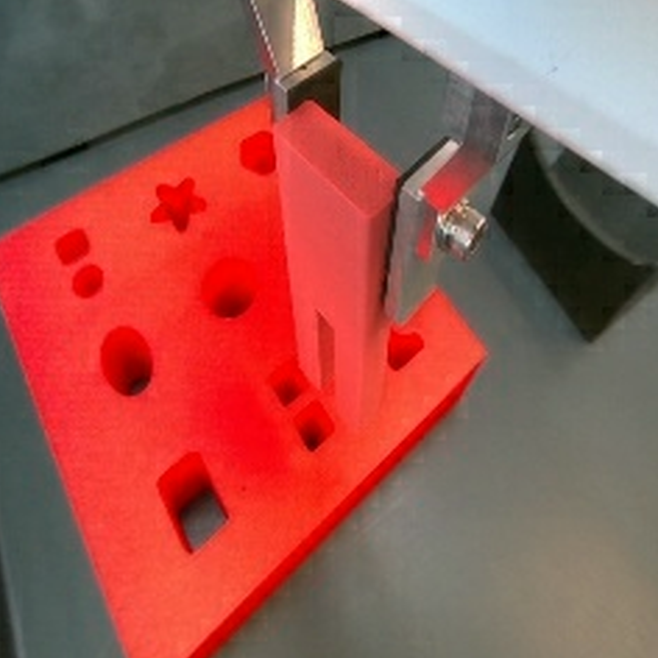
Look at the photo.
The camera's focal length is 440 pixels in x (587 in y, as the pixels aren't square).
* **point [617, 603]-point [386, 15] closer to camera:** point [386, 15]
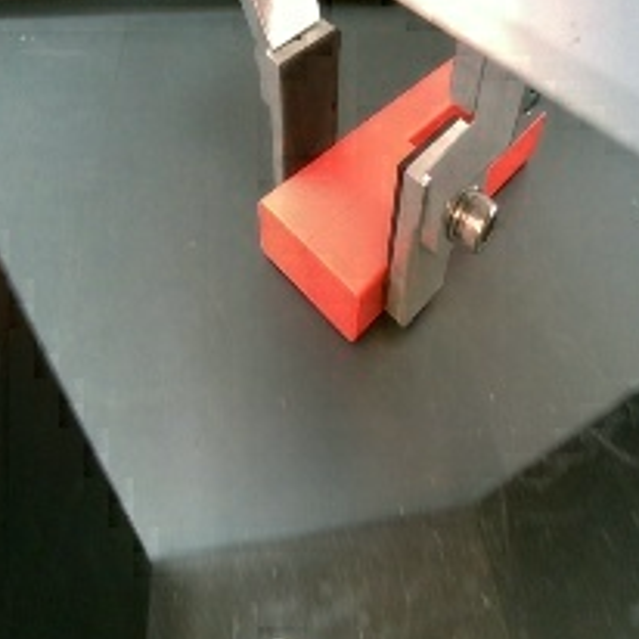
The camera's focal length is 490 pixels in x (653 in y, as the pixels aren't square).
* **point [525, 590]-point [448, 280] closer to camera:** point [525, 590]
